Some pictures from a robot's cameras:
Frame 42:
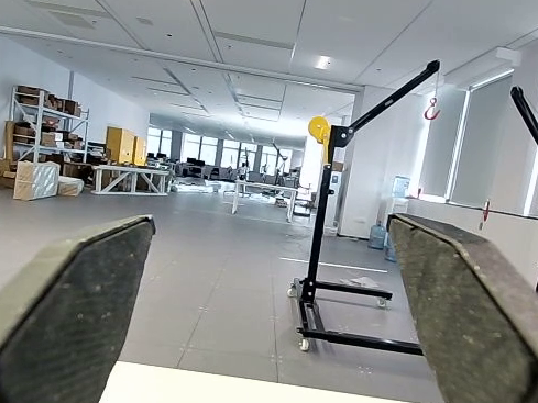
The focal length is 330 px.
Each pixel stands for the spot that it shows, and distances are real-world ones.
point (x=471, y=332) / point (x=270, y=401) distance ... 15.5in
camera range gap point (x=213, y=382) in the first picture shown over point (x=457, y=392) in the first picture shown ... 13.6in
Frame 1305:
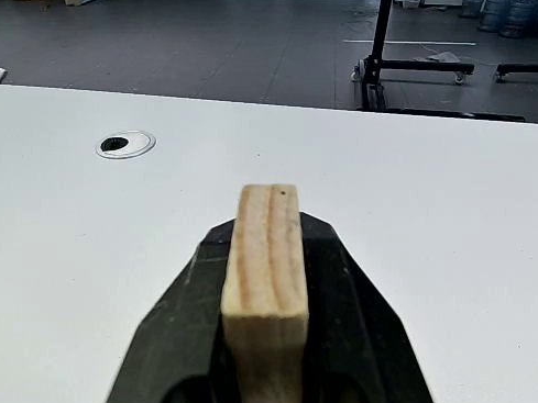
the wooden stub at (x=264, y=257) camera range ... 2.5in
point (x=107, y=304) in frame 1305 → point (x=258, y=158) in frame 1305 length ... 6.6in
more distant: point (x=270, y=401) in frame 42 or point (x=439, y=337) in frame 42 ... Point (x=270, y=401) in frame 42
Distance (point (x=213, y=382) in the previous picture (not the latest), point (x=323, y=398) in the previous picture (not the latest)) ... 5.4in
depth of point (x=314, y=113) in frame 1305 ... 13.9in
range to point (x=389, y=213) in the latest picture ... 9.7in
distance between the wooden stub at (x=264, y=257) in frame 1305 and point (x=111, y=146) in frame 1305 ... 11.5in
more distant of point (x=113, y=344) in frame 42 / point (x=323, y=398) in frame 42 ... Point (x=323, y=398) in frame 42
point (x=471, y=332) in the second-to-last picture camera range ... 2.5in
